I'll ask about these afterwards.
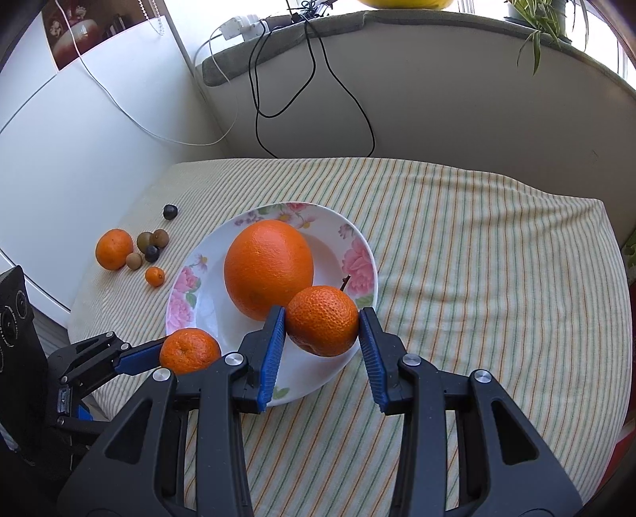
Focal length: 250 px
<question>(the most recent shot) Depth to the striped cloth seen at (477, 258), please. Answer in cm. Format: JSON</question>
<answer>{"answer_cm": 17.3}</answer>
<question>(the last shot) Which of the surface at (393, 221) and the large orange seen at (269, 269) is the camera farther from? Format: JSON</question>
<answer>{"answer": "surface at (393, 221)"}</answer>
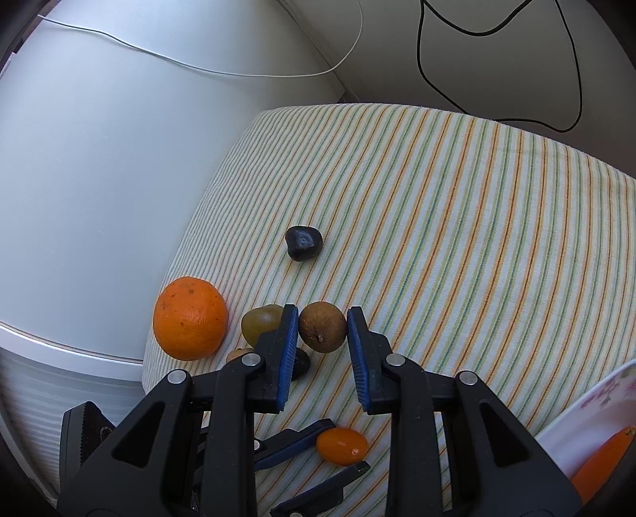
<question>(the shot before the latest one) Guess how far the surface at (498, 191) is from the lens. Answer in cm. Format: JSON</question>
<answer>{"answer_cm": 20.0}</answer>
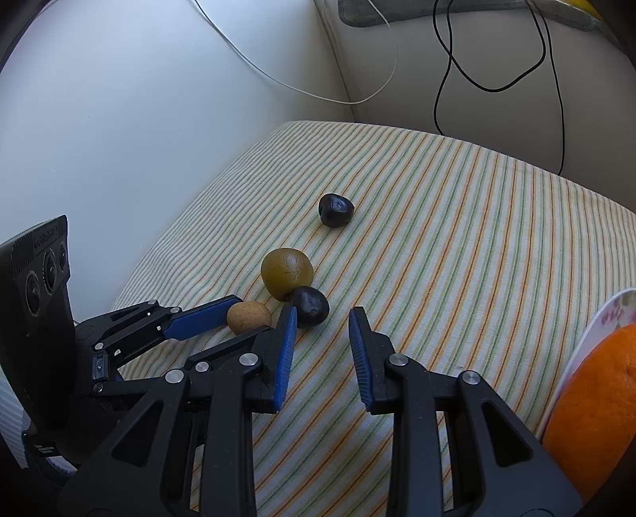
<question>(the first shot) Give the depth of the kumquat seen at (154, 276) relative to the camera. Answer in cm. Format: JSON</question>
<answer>{"answer_cm": 24.0}</answer>
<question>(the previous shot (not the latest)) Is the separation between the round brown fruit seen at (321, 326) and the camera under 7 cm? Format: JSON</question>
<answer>{"answer": false}</answer>
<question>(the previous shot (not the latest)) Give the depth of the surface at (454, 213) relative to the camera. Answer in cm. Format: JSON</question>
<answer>{"answer_cm": 12.2}</answer>
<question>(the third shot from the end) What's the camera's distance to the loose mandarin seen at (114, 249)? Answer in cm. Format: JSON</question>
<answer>{"answer_cm": 27.6}</answer>
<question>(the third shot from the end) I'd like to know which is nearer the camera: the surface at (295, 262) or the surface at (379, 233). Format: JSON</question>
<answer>{"answer": "surface at (295, 262)"}</answer>
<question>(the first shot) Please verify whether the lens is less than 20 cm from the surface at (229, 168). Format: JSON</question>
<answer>{"answer": false}</answer>
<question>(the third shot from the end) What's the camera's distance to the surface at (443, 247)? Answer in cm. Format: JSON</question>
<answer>{"answer_cm": 18.9}</answer>
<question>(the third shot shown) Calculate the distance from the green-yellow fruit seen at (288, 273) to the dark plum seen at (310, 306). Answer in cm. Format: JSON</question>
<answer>{"answer_cm": 2.5}</answer>
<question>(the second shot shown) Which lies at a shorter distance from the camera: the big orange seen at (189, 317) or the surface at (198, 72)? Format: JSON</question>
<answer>{"answer": "big orange seen at (189, 317)"}</answer>
